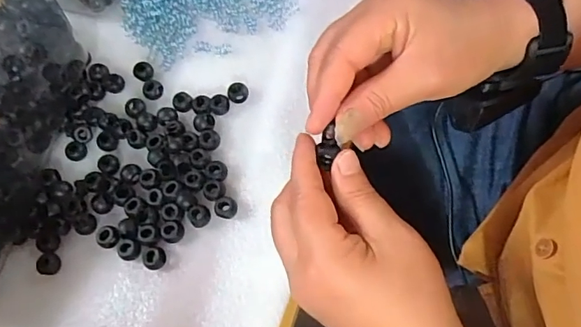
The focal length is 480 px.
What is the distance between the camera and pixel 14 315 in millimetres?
373

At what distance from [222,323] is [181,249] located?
0.217 feet

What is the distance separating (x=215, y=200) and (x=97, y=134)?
128 mm

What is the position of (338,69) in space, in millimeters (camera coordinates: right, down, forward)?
(27, -53, 269)

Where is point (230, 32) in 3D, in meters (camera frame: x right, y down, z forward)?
(-0.055, -0.119, 0.439)

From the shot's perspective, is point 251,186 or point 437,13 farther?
point 251,186

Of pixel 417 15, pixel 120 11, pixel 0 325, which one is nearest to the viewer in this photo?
pixel 417 15

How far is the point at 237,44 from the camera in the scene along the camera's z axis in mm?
435

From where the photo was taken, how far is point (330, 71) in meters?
0.270

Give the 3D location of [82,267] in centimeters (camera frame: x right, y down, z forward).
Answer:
(-16.7, 8.3, 38.1)

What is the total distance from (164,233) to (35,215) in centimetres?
11.5

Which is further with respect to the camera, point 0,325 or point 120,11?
point 120,11

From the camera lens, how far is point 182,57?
438mm

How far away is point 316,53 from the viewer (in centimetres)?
29.0

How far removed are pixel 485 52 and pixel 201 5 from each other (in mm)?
277

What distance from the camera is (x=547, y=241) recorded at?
0.921 feet

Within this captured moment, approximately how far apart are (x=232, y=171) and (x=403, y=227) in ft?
0.585

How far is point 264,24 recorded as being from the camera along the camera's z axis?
0.439 metres

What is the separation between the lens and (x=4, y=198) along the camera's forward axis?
0.368m

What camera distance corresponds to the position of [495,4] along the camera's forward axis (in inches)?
11.78

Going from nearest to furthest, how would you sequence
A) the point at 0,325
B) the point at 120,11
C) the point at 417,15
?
the point at 417,15 → the point at 0,325 → the point at 120,11

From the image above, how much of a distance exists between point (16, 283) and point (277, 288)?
21.4 cm

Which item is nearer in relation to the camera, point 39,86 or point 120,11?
point 39,86
